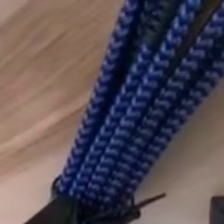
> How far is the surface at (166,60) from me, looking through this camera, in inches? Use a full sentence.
Along the camera's viewing axis, the surface at (166,60) is 3.9 in out.
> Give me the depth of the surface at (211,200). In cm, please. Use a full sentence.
The surface at (211,200) appears at a camera distance of 11.2 cm.
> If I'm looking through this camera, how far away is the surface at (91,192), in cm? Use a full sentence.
The distance from the camera to the surface at (91,192) is 11.3 cm.
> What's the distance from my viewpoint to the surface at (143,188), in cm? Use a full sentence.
Along the camera's viewing axis, the surface at (143,188) is 11.7 cm out.
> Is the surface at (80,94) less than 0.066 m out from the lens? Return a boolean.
false
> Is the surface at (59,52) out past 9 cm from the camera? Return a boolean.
true
